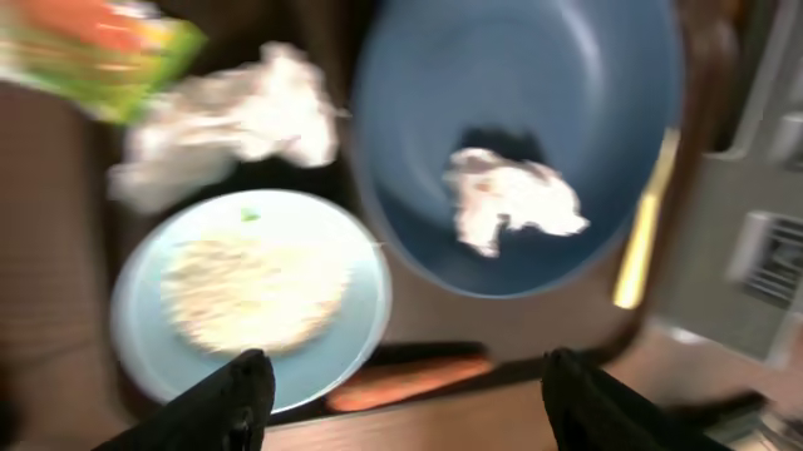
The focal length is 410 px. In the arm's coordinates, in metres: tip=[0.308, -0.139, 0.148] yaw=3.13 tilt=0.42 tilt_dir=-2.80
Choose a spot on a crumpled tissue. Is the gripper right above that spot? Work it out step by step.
Crumpled tissue: pixel (232, 119)
Spot straight below the gripper: (299, 209)
Offset right in the picture ≈ -0.030 m
Offset up in the picture ≈ 0.051 m
Picture right, in the arm's axes = (cos(yaw), sin(yaw)) = (cos(3.13), sin(3.13)) = (-1.000, 0.012)
Picture up, in the arm's axes = (-sin(yaw), cos(yaw)) = (-0.012, -1.000)
Move = offset right × picture right + offset up × picture up = -0.030 × (-1.000, 0.012) + 0.051 × (-0.012, -1.000) = (0.029, -0.051) m
Goal = tip + move = (0.308, -0.139) + (0.029, -0.051) = (0.337, -0.190) m
Distance to move = √(0.029² + (-0.051)²) = 0.059 m
Lined up (within 0.02 m)? 0.059 ≥ 0.02, so no
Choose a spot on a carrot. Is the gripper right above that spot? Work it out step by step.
Carrot: pixel (408, 383)
Spot straight below the gripper: (299, 209)
Offset right in the picture ≈ 0.060 m
Offset up in the picture ≈ -0.122 m
Picture right, in the arm's axes = (cos(yaw), sin(yaw)) = (cos(3.13), sin(3.13)) = (-1.000, 0.012)
Picture up, in the arm's axes = (-sin(yaw), cos(yaw)) = (-0.012, -1.000)
Move = offset right × picture right + offset up × picture up = 0.060 × (-1.000, 0.012) + (-0.122) × (-0.012, -1.000) = (-0.059, 0.123) m
Goal = tip + move = (0.308, -0.139) + (-0.059, 0.123) = (0.249, -0.016) m
Distance to move = √((-0.059)² + 0.123²) = 0.136 m
Lined up (within 0.02 m)? 0.136 ≥ 0.02, so no
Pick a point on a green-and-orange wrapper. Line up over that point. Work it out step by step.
Green-and-orange wrapper: pixel (108, 45)
Spot straight below the gripper: (299, 209)
Offset right in the picture ≈ -0.074 m
Offset up in the picture ≈ 0.080 m
Picture right, in the arm's axes = (cos(yaw), sin(yaw)) = (cos(3.13), sin(3.13)) = (-1.000, 0.012)
Picture up, in the arm's axes = (-sin(yaw), cos(yaw)) = (-0.012, -1.000)
Move = offset right × picture right + offset up × picture up = -0.074 × (-1.000, 0.012) + 0.080 × (-0.012, -1.000) = (0.073, -0.081) m
Goal = tip + move = (0.308, -0.139) + (0.073, -0.081) = (0.381, -0.220) m
Distance to move = √(0.073² + (-0.081)²) = 0.109 m
Lined up to begin with (within 0.02 m)? 0.109 ≥ 0.02, so no
